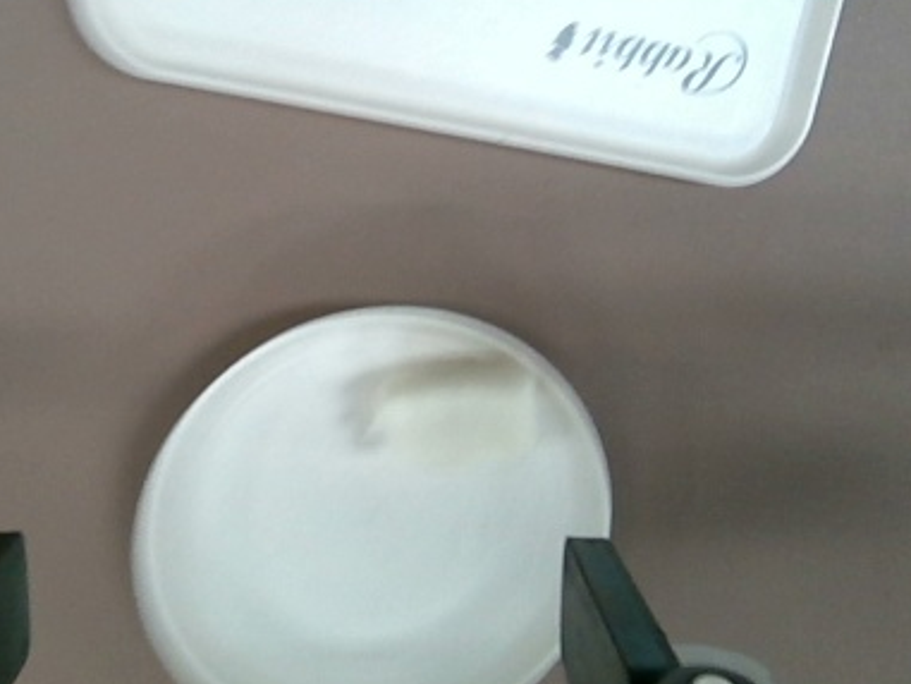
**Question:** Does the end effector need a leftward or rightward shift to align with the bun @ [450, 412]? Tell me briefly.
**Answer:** Looks like right.

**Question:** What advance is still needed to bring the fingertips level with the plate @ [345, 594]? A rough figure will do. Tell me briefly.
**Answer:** Close to 236 mm.

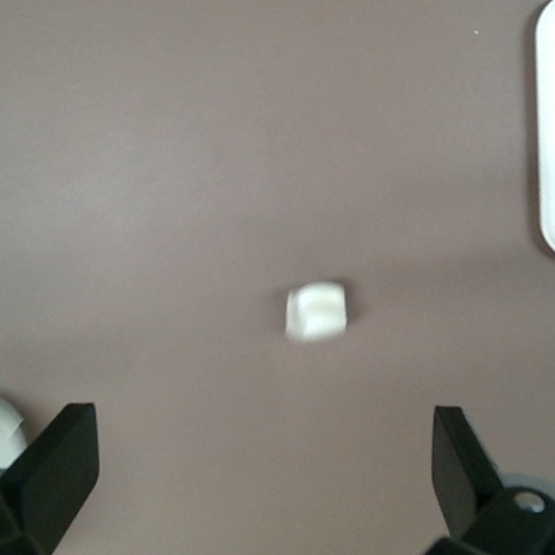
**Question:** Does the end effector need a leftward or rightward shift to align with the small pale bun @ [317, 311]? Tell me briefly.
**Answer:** Looks like right.

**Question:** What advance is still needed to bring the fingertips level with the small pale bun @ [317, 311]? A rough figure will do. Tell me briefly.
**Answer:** Close to 313 mm.

